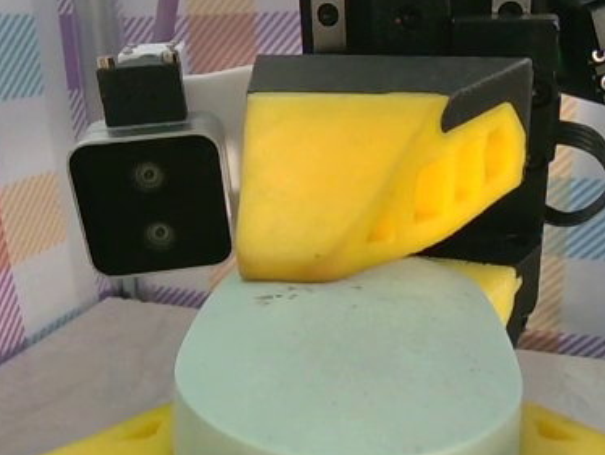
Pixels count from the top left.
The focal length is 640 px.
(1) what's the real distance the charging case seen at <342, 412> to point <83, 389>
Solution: 60.7 cm
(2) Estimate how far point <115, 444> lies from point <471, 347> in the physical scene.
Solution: 4.3 cm
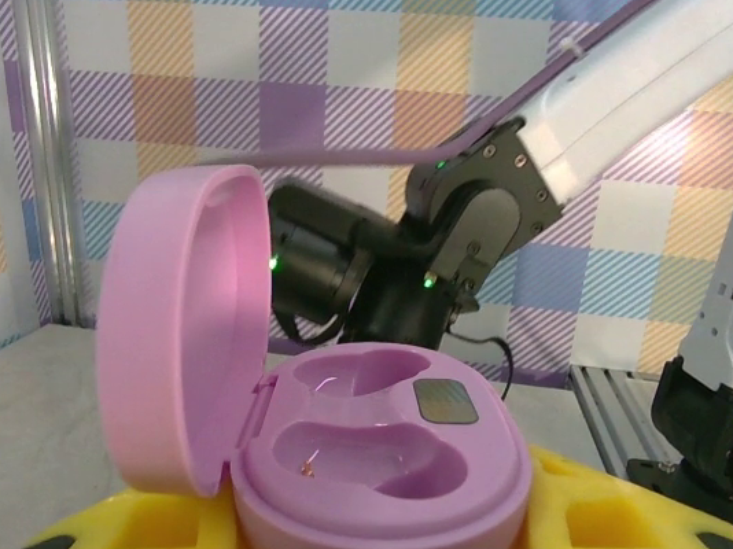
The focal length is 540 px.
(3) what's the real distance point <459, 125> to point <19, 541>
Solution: 59.4 cm
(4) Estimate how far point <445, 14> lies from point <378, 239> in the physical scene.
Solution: 46.4 cm
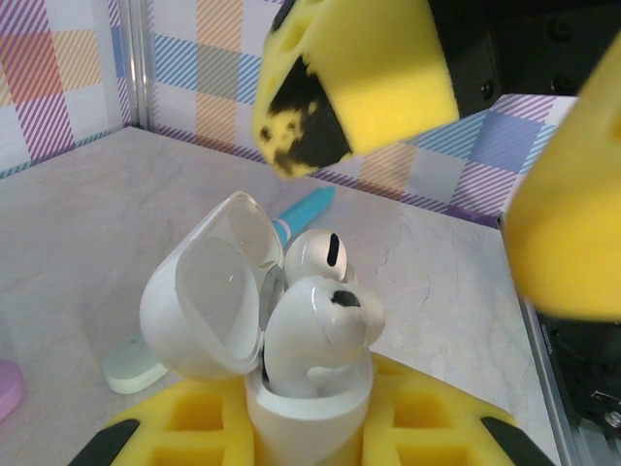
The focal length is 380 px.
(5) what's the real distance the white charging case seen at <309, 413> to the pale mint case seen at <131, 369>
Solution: 28.4 cm
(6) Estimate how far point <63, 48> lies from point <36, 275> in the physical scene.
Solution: 40.9 cm
